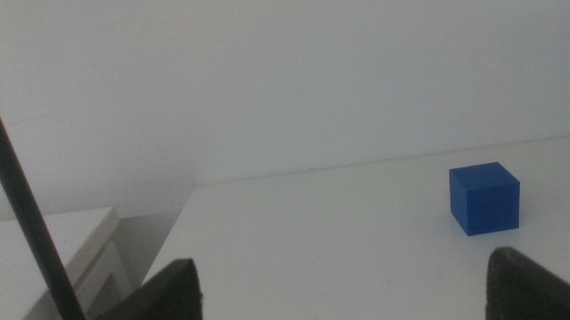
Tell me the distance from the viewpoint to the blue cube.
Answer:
425 mm.
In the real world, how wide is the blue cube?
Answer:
65 mm.
